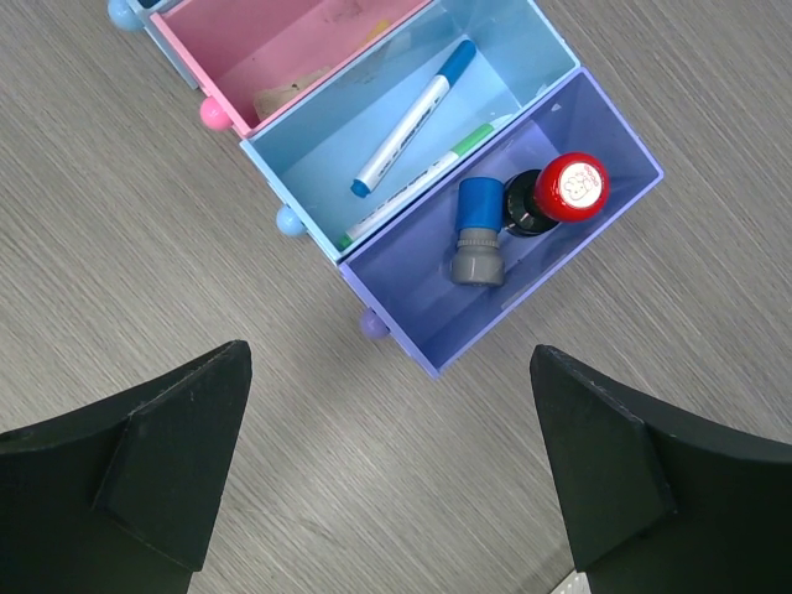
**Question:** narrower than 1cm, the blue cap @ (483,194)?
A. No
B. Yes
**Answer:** A

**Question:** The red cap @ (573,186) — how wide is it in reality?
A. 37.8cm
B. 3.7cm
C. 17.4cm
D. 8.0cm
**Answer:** B

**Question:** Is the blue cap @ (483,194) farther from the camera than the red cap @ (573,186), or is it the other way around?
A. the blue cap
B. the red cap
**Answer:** A

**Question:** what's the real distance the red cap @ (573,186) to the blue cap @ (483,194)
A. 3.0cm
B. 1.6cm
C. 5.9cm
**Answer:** C

